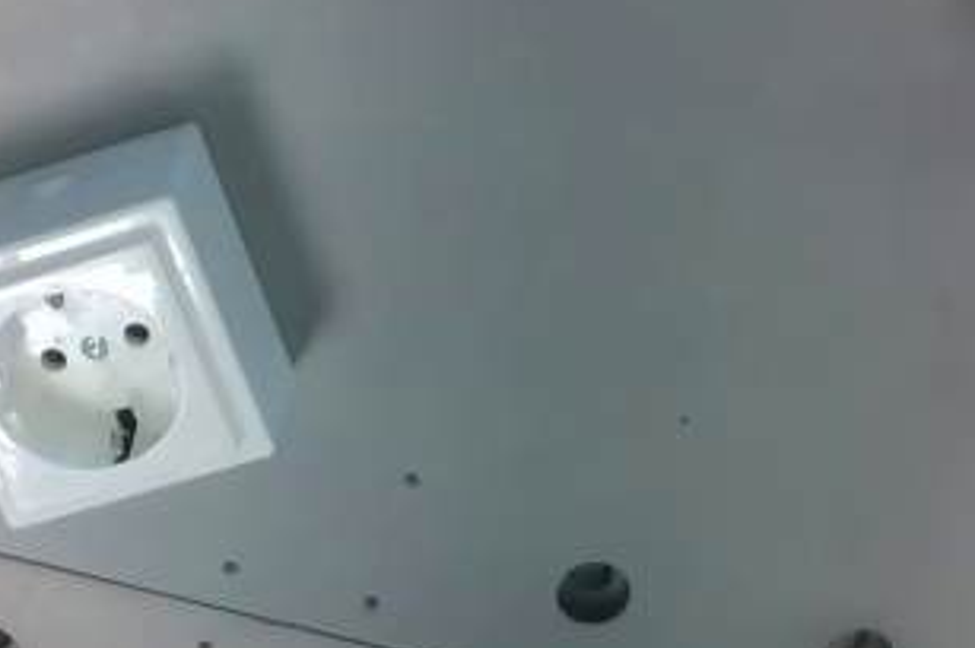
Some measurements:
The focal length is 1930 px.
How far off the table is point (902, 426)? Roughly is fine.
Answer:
about 0 cm
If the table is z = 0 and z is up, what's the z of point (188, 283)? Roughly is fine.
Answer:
about 4 cm
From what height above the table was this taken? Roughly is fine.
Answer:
about 40 cm
